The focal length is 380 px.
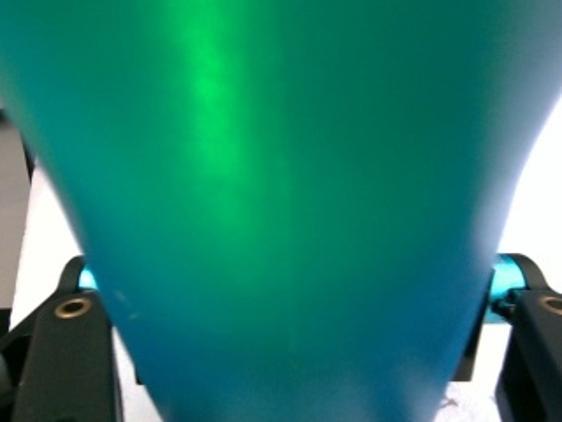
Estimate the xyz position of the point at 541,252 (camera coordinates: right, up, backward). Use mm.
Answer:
(125, -20, -193)

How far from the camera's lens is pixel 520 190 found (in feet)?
0.742

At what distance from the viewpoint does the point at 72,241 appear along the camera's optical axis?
0.209m

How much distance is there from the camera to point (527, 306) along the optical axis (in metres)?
0.077

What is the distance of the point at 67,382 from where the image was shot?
0.052 m

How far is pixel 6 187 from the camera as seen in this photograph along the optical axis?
1315 millimetres

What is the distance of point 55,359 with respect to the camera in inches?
2.21

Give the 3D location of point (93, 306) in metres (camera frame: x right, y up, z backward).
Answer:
(-0.036, -0.018, -0.070)

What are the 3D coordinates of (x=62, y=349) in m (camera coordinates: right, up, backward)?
(-0.035, -0.022, -0.058)

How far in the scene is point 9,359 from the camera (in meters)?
0.067

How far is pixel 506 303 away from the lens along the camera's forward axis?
0.289 feet

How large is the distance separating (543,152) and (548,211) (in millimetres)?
58

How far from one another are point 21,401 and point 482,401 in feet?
0.492

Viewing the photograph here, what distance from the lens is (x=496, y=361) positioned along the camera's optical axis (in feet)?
0.507

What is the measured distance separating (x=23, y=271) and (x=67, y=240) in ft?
0.090
